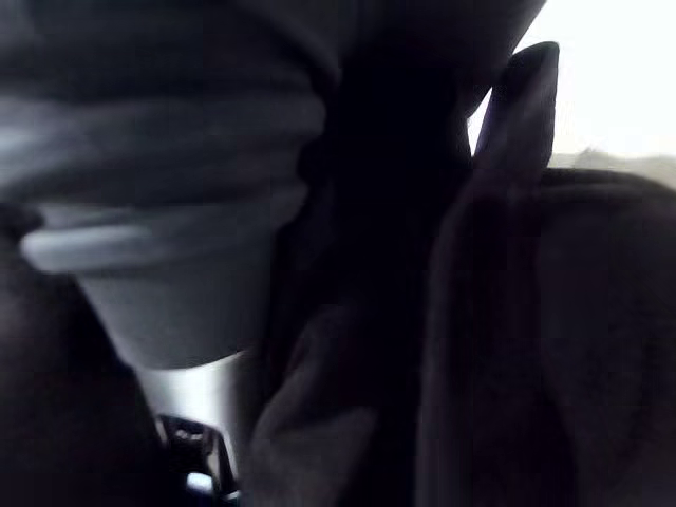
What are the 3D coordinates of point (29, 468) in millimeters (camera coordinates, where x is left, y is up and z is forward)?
(73, -49, 75)

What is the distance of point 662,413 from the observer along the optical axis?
55mm

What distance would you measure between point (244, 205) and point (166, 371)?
0.047 metres

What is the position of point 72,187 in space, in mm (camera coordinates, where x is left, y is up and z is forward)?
(39, 12, 48)

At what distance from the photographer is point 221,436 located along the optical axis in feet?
0.310

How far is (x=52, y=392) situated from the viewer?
8.3 centimetres

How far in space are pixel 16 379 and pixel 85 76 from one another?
63mm

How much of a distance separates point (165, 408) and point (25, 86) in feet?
0.271

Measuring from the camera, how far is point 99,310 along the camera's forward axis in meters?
0.059

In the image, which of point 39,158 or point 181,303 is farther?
point 181,303

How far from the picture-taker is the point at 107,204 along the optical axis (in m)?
0.050

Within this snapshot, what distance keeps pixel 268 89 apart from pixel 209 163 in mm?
19

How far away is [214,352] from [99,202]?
0.148 ft

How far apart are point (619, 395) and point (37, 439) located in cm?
14.1

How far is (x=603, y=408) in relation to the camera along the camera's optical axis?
7.2cm

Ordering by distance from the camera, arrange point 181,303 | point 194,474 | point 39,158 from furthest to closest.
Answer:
point 194,474
point 181,303
point 39,158

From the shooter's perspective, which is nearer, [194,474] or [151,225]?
[151,225]

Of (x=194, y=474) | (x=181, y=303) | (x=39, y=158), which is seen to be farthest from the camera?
(x=194, y=474)

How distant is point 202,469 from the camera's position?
0.101 meters

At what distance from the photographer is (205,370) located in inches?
3.29

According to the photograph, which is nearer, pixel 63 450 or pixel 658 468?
pixel 658 468

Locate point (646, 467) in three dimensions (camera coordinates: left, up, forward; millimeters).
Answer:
(-54, -34, 53)

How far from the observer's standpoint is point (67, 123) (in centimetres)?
4.8
